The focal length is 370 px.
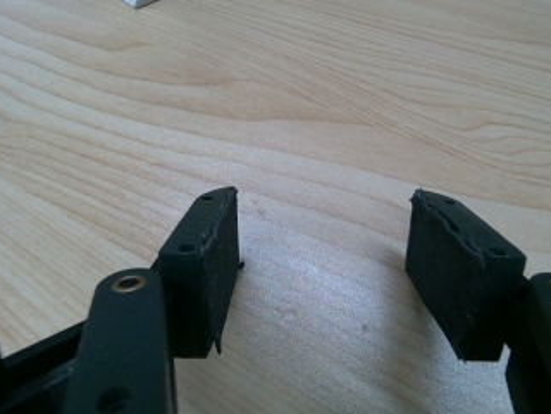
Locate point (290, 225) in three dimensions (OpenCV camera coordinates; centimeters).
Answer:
(0.5, 0.6, 11.5)

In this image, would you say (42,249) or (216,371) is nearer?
(216,371)

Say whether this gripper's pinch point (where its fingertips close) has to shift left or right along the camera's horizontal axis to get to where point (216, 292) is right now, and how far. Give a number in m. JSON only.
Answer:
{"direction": "left", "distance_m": 0.026}

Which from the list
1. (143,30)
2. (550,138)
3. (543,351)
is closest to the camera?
(543,351)

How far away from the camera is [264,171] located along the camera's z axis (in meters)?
0.127

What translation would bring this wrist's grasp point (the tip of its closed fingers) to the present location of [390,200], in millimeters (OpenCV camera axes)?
(23, -10, 7)

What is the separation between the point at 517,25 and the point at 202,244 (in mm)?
194

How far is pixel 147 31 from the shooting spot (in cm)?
17.8

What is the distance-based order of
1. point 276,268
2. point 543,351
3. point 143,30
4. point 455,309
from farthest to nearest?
point 143,30, point 276,268, point 455,309, point 543,351

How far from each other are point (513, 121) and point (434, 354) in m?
0.098

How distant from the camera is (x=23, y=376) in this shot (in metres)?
0.063

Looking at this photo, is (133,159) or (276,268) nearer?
(276,268)

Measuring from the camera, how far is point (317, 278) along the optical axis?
0.345ft

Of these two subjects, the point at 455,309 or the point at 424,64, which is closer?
the point at 455,309

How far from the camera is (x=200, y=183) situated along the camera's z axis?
12.5cm

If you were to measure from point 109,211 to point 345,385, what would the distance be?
0.086 metres

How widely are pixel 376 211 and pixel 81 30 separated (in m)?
0.163

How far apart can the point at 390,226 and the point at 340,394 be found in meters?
0.050

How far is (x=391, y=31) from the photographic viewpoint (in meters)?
0.174

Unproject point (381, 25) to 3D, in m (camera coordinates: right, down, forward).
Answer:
(0.051, -0.088, 0.178)

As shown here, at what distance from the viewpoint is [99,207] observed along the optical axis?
0.397ft

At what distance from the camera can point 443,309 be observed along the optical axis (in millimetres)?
78

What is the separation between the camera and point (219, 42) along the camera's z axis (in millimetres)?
172

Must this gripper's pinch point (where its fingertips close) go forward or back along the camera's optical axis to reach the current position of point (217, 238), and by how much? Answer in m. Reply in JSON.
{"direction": "back", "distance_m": 0.035}

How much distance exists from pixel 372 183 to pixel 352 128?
2.6cm

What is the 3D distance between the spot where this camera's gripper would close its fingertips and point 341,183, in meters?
0.022

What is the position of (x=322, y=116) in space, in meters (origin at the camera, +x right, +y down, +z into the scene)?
(0.018, -0.035, 0.142)
